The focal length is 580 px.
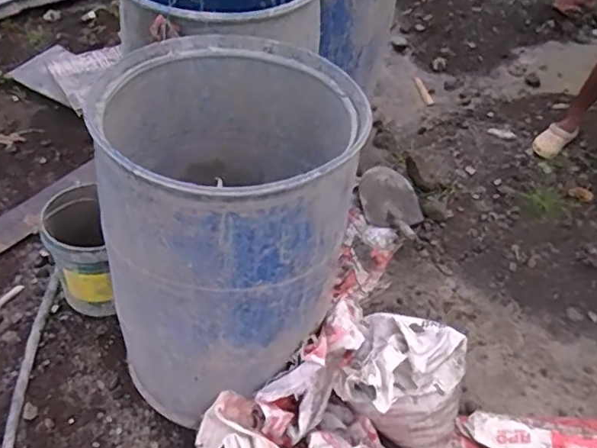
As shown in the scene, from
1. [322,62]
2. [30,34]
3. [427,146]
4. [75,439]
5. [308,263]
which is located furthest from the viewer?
[30,34]

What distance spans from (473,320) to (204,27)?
3.505ft

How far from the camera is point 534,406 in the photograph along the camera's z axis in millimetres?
1479

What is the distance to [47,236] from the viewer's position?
1478 millimetres

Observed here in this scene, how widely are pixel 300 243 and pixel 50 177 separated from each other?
1.28 meters

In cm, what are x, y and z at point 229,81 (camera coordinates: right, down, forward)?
(-16.1, -33.1, 133.9)

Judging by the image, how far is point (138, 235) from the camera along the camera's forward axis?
105.0cm

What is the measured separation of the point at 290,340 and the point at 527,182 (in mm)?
1141

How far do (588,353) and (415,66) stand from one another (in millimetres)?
1402

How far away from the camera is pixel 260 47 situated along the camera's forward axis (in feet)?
4.19

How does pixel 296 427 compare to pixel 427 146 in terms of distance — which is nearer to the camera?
pixel 296 427

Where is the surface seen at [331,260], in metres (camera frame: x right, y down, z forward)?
(0.066, 0.074, 1.174)

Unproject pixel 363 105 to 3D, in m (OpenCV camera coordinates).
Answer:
(0.125, -0.228, 1.119)

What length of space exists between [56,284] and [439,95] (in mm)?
1593

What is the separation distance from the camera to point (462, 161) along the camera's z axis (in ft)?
6.70

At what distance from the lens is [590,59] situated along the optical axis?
8.014 ft

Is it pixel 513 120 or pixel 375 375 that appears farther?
pixel 513 120

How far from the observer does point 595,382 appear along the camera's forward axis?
1.50m

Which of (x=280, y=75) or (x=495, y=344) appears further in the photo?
(x=495, y=344)

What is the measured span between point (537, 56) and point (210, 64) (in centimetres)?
170.7

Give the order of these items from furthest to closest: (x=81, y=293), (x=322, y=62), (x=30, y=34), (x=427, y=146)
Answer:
(x=30, y=34) → (x=427, y=146) → (x=81, y=293) → (x=322, y=62)

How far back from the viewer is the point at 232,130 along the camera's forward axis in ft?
4.69

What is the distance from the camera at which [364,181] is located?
199.2 centimetres
